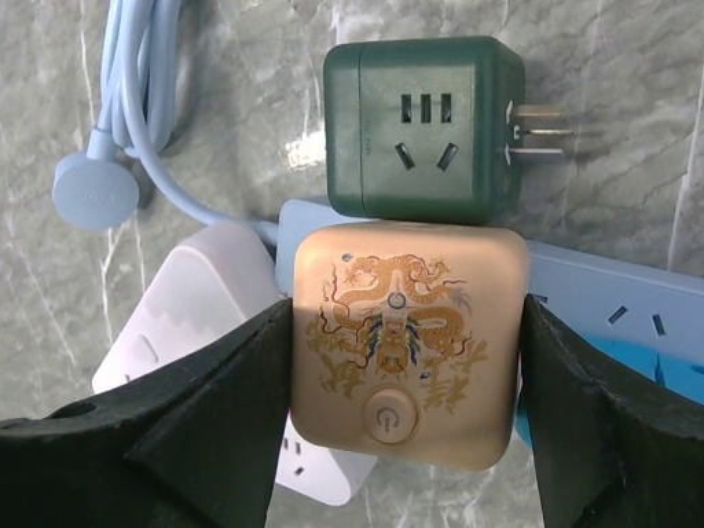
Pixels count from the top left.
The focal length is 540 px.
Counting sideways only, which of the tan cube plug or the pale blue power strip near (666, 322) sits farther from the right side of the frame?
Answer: the tan cube plug
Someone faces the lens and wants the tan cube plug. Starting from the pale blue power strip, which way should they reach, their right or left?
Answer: right
